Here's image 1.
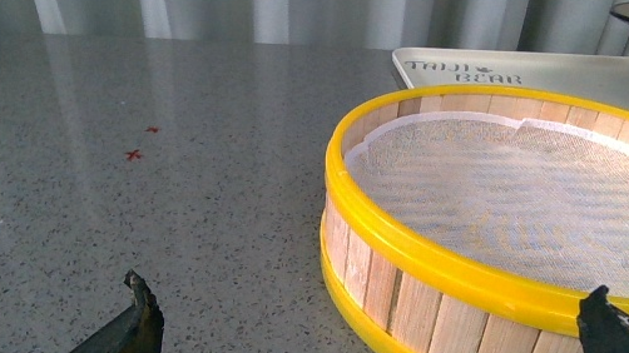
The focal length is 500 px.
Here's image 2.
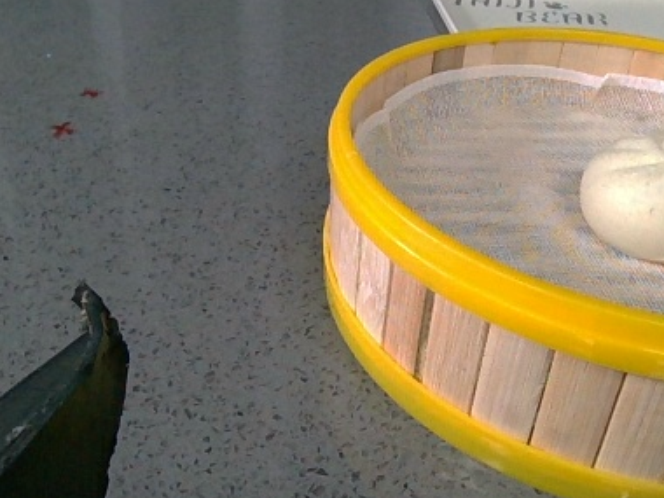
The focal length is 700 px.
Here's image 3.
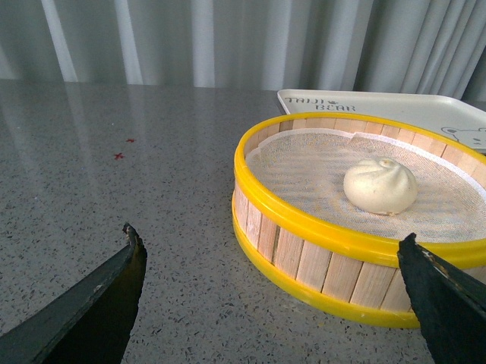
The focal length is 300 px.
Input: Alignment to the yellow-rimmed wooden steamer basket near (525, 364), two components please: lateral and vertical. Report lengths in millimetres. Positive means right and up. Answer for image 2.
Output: 38, -61
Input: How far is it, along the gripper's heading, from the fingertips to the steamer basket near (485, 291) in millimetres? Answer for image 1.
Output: 60
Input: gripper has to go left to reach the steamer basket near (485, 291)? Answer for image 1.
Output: no
